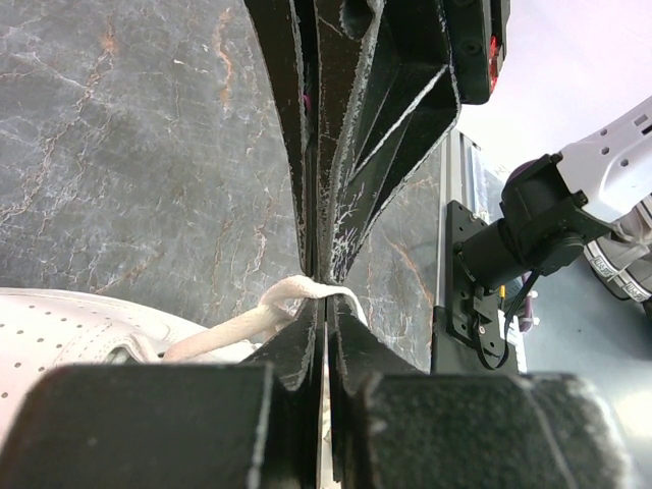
<question>Guess how far the surface at (49, 191) is from the lens. Tell me briefly.</question>
<answer>The surface at (49, 191) sits 241 millimetres from the camera.</answer>
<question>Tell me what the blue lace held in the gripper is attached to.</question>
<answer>The lace in the gripper is white rather than blue, and it seems to belong to the white perforated shoe.</answer>
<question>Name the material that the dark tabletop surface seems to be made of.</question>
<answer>Stone or marble, or a lookalike</answer>
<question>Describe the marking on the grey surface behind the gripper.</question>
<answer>It has pale and rusty-brown veins running across it, like marble.</answer>
<question>Tell me if the shoe at (60, 326) is beyond 65 millimetres from the camera.</question>
<answer>yes</answer>
